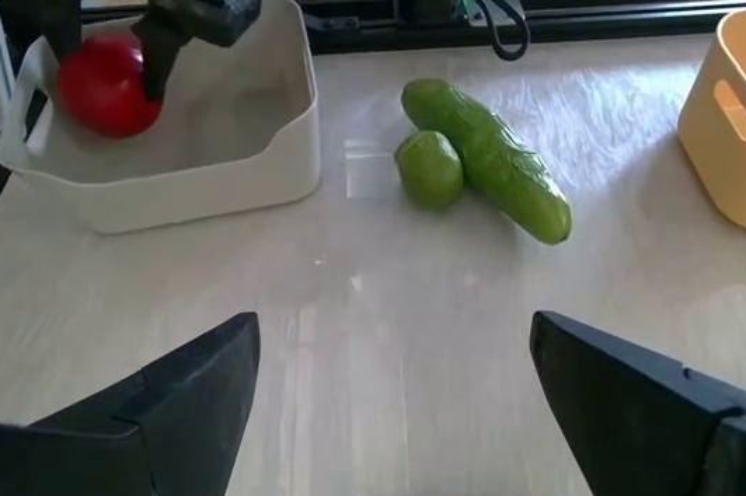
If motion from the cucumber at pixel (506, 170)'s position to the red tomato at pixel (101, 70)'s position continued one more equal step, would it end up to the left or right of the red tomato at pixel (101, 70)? left
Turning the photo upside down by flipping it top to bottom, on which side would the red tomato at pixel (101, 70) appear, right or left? left
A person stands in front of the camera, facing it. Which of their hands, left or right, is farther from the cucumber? right
